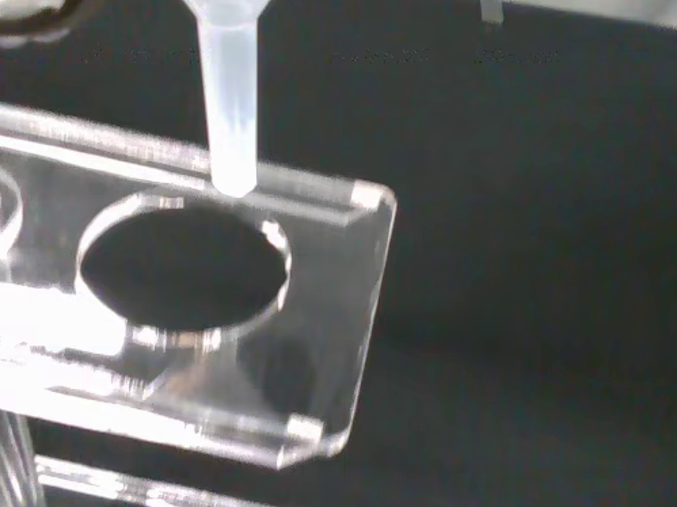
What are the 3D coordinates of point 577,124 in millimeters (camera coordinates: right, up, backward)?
(168, 91, -585)

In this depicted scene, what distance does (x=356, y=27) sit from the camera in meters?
0.641

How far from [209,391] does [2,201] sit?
6.5 centimetres

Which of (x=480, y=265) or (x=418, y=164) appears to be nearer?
(x=480, y=265)

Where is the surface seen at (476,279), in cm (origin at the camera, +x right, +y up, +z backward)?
(7.7, -1.5, -46.0)

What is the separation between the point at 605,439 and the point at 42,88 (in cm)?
39.4

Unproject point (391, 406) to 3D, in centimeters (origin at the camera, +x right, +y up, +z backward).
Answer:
(2.5, -7.2, -39.1)

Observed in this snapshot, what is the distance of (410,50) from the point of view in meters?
0.627

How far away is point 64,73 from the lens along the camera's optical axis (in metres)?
0.547

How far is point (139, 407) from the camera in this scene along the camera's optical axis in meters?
0.159

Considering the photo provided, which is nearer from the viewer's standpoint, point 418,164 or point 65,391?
point 65,391

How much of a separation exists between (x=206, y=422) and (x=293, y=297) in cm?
3.4

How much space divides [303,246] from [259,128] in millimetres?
357

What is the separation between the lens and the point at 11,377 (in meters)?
0.162

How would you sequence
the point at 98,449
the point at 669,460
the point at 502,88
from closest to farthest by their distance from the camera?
the point at 98,449 < the point at 669,460 < the point at 502,88

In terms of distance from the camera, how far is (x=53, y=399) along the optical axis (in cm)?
16.0

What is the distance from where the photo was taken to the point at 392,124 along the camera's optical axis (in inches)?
21.90

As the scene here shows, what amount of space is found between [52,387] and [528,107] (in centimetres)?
48.9

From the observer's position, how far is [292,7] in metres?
0.650

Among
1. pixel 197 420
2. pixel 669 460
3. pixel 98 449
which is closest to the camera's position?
pixel 197 420

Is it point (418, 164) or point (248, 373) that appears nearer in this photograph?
point (248, 373)

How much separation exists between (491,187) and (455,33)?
18.9 cm

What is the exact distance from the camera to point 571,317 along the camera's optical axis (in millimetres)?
448
